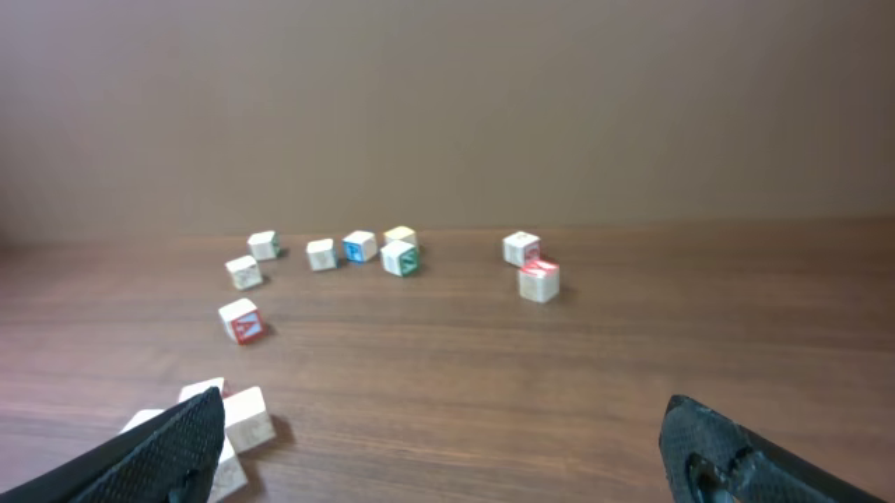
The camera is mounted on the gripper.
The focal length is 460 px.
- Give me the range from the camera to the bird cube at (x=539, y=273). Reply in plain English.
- Roughly 44 cm.
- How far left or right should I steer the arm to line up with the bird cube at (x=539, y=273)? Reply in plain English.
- From here, 9 cm right.
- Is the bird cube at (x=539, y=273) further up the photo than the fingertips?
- Yes.
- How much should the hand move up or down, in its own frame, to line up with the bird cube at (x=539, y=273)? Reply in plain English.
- You'd move 13 cm down.
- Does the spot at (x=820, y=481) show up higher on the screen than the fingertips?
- No.
